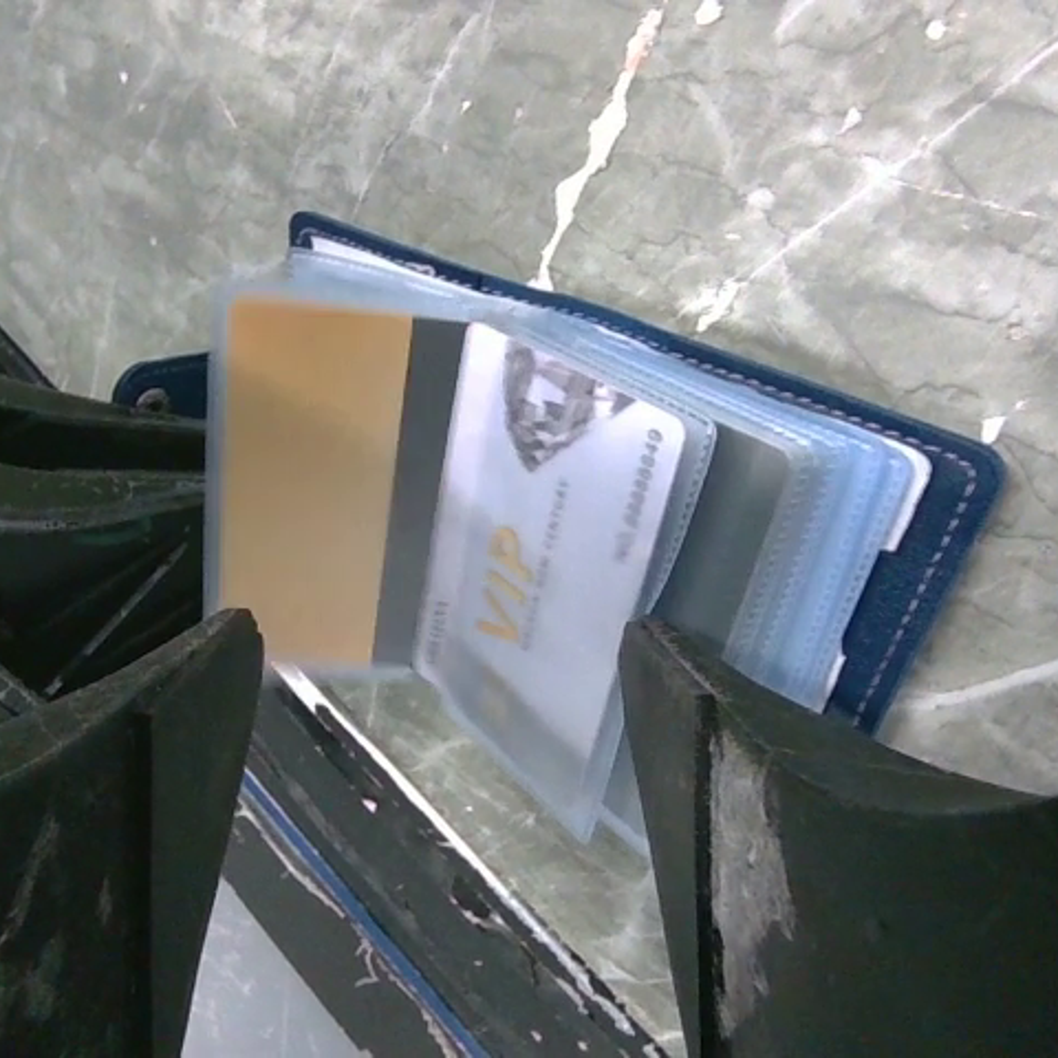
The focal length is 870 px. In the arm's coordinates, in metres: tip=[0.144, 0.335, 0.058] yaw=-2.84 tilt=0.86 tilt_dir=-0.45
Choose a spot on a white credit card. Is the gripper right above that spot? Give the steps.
White credit card: pixel (560, 463)
Where the gripper would land: (522, 587)
Offset right in the picture ~ 0.008 m
Offset up in the picture ~ 0.026 m
Picture right, in the arm's axes = (cos(yaw), sin(yaw)) = (cos(-2.84), sin(-2.84)) = (-0.955, -0.297)
Picture up, in the arm's axes = (-sin(yaw), cos(yaw)) = (0.297, -0.955)
Move = offset right * picture right + offset up * picture up = 0.008 * (-0.955, -0.297) + 0.026 * (0.297, -0.955) = (0.000, -0.027) m
New position = tip + move = (0.144, 0.335) + (0.000, -0.027) = (0.144, 0.308) m
Distance to move = sqrt(0.000**2 + (-0.027)**2) = 0.027 m
Lined up (within 0.02 m)? 0.027 >= 0.02, so no
